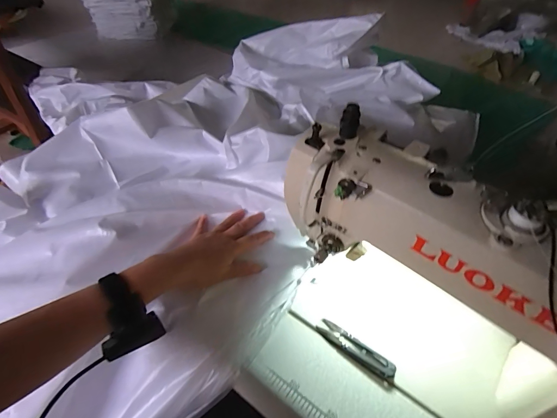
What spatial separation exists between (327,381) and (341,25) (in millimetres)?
1392

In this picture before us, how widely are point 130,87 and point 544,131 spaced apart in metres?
2.22

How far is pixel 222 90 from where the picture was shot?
87.4 cm

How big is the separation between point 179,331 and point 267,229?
197 mm

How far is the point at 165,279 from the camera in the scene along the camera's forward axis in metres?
0.42

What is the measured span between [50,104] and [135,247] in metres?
1.13

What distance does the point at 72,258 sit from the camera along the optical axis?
0.47 m

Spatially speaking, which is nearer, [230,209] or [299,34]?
[230,209]

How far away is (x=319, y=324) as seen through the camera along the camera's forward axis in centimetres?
45.7

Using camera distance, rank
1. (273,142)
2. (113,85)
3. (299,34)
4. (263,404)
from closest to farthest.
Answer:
(263,404)
(273,142)
(113,85)
(299,34)

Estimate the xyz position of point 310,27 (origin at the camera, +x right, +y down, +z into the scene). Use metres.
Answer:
(0.133, -0.756, 1.457)

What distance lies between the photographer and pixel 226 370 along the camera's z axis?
16.60 inches

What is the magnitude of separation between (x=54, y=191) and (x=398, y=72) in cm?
126.5

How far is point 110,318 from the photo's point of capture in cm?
38.5

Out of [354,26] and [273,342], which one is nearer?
[273,342]

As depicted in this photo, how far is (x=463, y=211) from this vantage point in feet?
0.98

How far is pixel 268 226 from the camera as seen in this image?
1.825ft

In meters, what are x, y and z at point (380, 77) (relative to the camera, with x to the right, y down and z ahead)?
(0.404, -0.520, 1.386)

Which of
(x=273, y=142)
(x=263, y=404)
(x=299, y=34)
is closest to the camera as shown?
(x=263, y=404)

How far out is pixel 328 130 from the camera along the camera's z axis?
1.243ft

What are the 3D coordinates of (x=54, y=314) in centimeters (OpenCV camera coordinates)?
(-22.8, 10.7, 35.6)

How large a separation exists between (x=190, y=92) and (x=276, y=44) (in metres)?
0.78

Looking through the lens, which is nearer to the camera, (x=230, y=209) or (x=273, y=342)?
(x=273, y=342)
